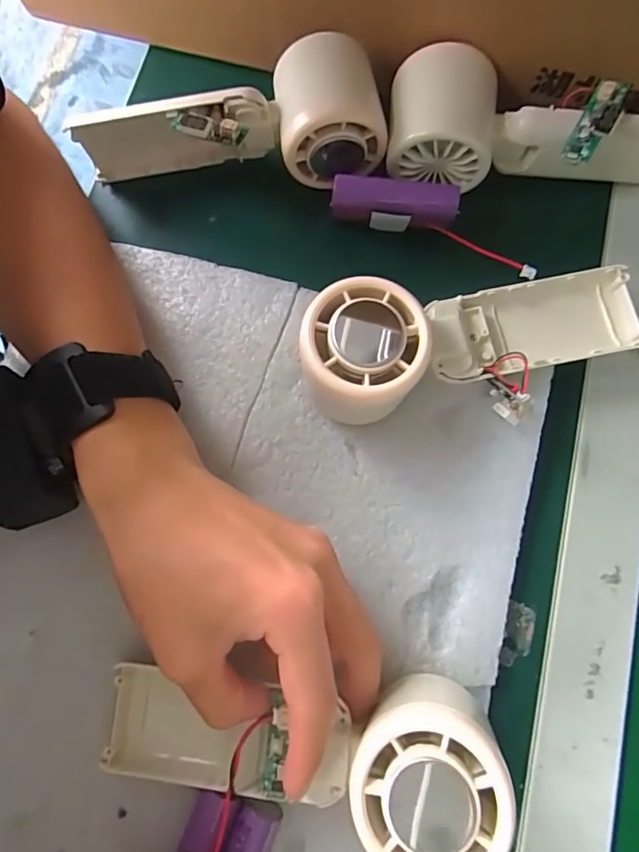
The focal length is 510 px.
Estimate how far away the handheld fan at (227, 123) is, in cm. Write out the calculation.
Endpoints: (97, 178), (374, 79)
Physical size ~ 15.8 cm
Size in the image = sqrt((374 - 97)**2 + (178 - 79)**2) = 294 px
Distance from the camera = focal length * physical size / size in the image = 510 * 15.8 / 294 = 27.4 cm
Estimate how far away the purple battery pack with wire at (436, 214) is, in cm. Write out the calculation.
Endpoints: (330, 205), (537, 271)
Physical size ~ 11.8 cm
Size in the image = sqrt((537 - 330)**2 + (271 - 205)**2) = 217 px
Distance from the camera = focal length * physical size / size in the image = 510 * 11.8 / 217 = 27.7 cm
